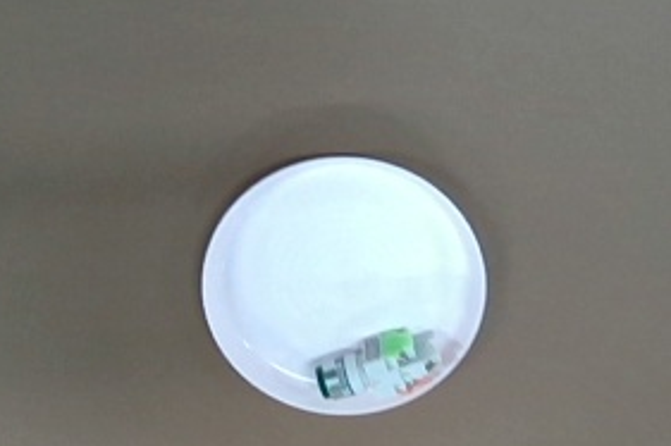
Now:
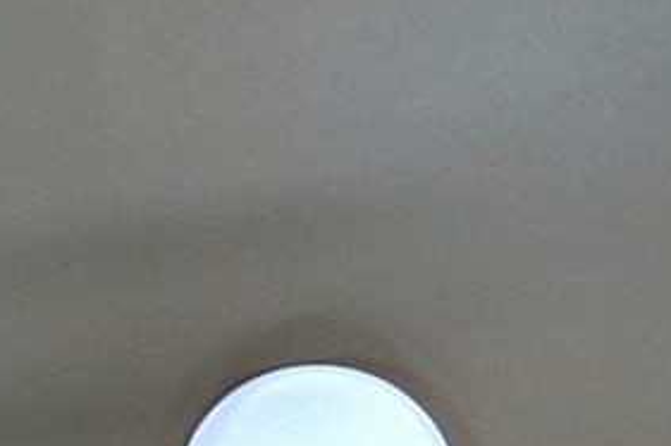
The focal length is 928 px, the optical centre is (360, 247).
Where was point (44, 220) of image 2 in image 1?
out of view
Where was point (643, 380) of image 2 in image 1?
out of view
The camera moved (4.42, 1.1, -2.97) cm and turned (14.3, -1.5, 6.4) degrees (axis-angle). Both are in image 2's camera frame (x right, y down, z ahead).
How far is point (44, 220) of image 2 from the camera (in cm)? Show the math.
In image 1: out of view, so can't triangulate
Depth by eye: about 59.6 cm
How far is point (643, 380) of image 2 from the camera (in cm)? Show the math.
In image 1: out of view, so can't triangulate
Depth by eye: about 61.5 cm
